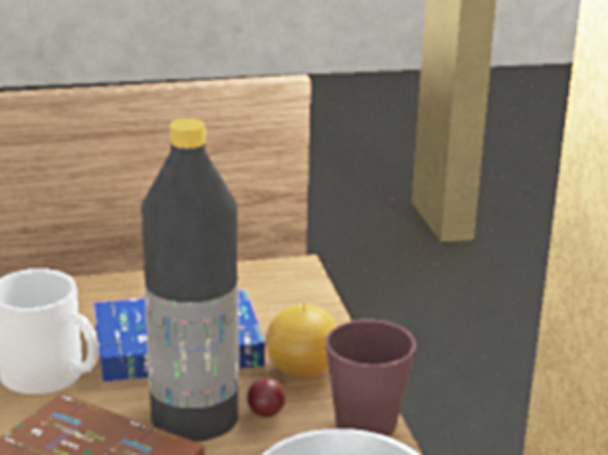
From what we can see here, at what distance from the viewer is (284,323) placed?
130.0 cm

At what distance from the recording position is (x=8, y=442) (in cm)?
117.7

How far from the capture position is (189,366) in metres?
1.18

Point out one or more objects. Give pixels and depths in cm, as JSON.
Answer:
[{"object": "ball", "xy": [266, 396], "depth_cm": 123.9}, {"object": "bottle", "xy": [191, 291], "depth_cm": 114.9}]

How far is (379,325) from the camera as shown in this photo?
1249 millimetres

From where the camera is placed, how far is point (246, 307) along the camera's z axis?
140.0 centimetres

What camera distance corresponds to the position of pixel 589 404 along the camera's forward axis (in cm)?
159.3

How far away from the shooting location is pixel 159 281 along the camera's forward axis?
1.15m
